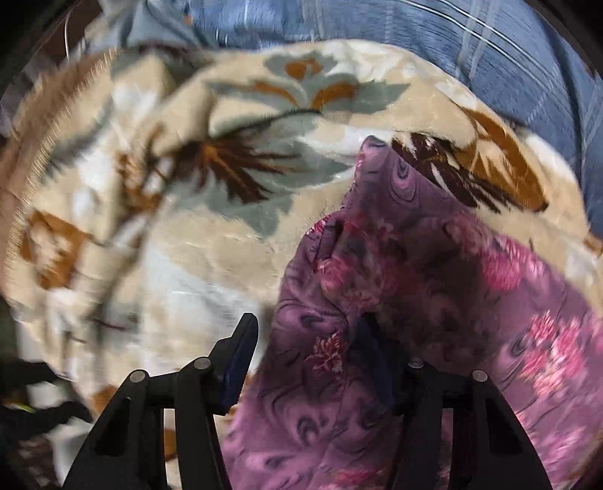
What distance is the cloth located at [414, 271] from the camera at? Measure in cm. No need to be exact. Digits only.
10
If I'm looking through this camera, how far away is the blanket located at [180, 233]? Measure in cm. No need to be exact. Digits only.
11
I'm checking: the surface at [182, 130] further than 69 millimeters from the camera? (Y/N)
Y
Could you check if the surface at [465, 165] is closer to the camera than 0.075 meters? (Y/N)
N
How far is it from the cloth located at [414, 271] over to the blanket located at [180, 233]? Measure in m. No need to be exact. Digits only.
0.12
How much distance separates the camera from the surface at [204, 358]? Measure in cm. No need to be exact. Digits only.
8
